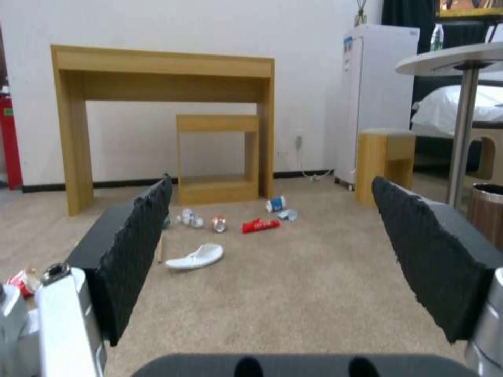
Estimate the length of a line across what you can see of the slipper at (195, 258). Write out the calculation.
True size ≈ 21.8 cm
Edge pixels: (175, 268), (222, 247)
Apparent size = √((222 - 175)² + (268 - 247)²) = 51 px
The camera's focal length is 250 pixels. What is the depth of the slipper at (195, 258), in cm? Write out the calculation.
Depth = focal length · true size / apparent size = 250 · 21.8 / 51 = 106.9 cm
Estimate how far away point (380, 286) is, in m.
0.951
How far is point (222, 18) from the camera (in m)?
2.206
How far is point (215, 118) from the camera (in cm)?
172.8
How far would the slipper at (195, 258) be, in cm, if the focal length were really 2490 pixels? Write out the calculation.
Depth = focal length · true size / apparent size = 2490 · 21.8 / 51 = 1064.4 cm
